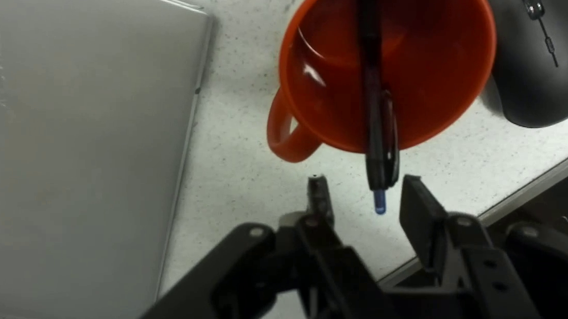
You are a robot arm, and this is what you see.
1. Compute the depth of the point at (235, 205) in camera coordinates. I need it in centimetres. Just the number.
32.9
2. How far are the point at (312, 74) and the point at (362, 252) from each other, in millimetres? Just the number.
213
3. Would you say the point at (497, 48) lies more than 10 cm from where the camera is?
yes
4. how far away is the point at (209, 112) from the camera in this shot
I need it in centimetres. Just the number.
27.3
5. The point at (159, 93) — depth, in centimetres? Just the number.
24.5
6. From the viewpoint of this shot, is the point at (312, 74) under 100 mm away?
no
